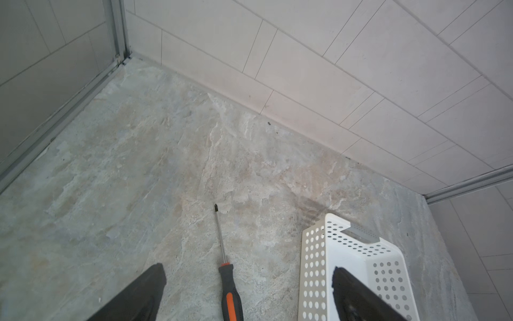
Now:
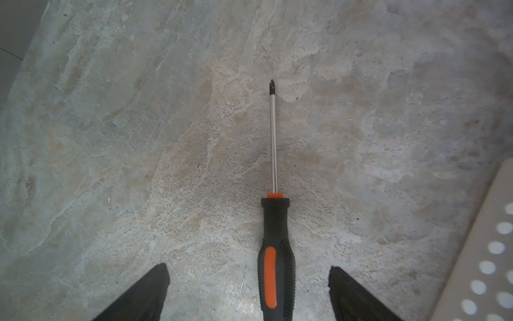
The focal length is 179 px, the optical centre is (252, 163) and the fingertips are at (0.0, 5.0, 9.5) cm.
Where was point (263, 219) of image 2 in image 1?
[221, 280]
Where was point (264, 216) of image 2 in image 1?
[220, 278]
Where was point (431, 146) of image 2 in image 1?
[281, 229]
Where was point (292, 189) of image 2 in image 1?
[231, 259]
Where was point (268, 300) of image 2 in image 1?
out of view
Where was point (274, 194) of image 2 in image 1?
[225, 263]
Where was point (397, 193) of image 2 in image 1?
[275, 251]
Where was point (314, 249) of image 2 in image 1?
[247, 291]
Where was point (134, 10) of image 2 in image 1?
[127, 162]
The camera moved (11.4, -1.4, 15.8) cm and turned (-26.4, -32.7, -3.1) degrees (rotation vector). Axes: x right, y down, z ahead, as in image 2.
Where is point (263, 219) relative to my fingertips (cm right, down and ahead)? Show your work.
Same point in image 1: (221, 280)
Lens distortion: small
Corrected for the turn = (221, 280) rotated by (26.4, 32.7, 3.1) degrees = (322, 187)
Parallax in x = 322 - 263 = 59 px
Pixels from centre = 322 - 252 = 70 px
Depth = (focal length · move right - pixels from centre · move ahead) / parallax = (179 · 11.4 - 70 · 15.8) / 59 = (2040.6 - 1106) / 59 = 934.6 / 59 = 15.8 cm
Right of the camera ≈ 1.0 cm
Down from the camera ≈ 4.6 cm
Offset = (right, down, depth) - fingertips = (1.0, 4.6, 15.8) - (0.0, 5.0, 9.5) = (1.0, -0.4, 6.3) cm
If I closed now, would that point be between the fingertips? no
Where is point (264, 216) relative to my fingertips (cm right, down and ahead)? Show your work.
Same point in image 1: (220, 278)
Lens distortion: small
Corrected for the turn = (220, 278) rotated by (26.4, 32.7, 3.1) degrees = (321, 185)
Parallax in x = 321 - 264 = 57 px
Pixels from centre = 321 - 252 = 69 px
Depth = (focal length · move right - pixels from centre · move ahead) / parallax = (179 · 11.4 - 69 · 15.8) / 57 = (2040.6 - 1090.2) / 57 = 950.4 / 57 = 16.7 cm
Right of the camera ≈ 1.1 cm
Down from the camera ≈ 4.6 cm
Offset = (right, down, depth) - fingertips = (1.1, 4.6, 16.7) - (0.0, 5.0, 9.5) = (1.1, -0.4, 7.2) cm
If I closed now, would that point be between the fingertips? no
